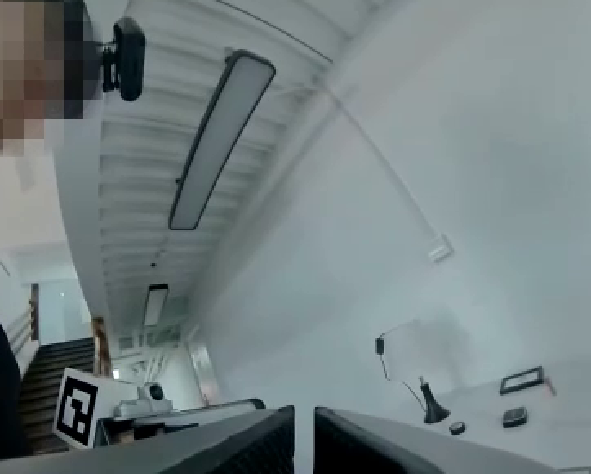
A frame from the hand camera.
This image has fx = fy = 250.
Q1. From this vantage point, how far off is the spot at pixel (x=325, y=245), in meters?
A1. Somewhere near 1.379 m.

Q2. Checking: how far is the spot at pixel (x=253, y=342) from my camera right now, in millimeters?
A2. The spot at pixel (x=253, y=342) sits about 2004 mm away.

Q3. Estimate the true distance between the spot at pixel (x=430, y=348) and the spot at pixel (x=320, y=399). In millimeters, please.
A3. It comes to 862 mm.

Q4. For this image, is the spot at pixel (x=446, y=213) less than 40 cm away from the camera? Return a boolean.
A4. False

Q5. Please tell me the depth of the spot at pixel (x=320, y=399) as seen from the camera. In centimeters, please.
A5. About 133.9 cm.

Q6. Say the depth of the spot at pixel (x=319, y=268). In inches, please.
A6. 55.5 in or so.

